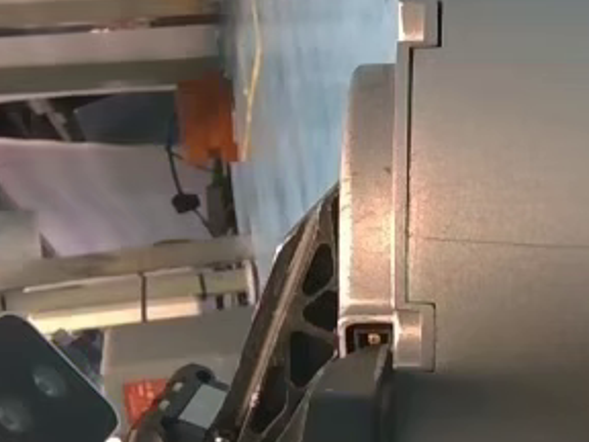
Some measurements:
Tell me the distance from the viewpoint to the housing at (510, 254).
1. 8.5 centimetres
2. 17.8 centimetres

1. 8.5 centimetres

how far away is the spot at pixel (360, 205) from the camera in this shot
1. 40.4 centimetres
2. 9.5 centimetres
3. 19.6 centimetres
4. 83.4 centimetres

2. 9.5 centimetres

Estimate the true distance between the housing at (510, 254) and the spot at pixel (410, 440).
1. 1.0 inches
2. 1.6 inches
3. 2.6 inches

1. 1.0 inches

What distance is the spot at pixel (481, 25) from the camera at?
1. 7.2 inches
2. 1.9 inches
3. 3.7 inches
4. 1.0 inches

3. 3.7 inches

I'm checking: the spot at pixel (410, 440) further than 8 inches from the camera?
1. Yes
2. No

2. No

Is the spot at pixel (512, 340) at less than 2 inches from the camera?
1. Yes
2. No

2. No

